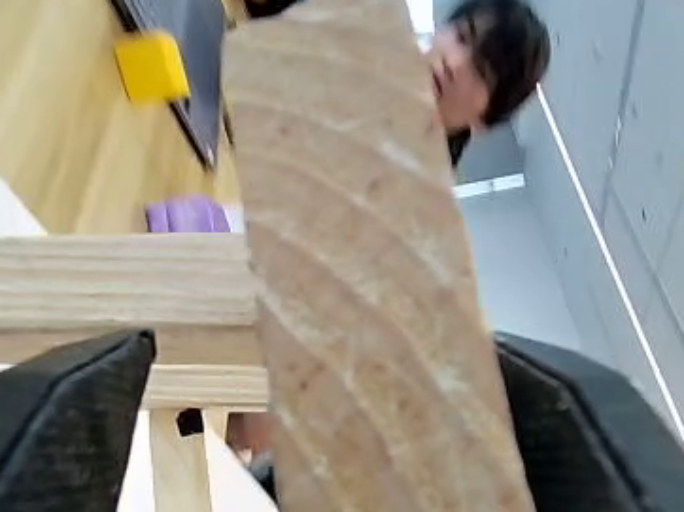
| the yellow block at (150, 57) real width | 63 millimeters |
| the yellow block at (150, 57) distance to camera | 564 millimeters |
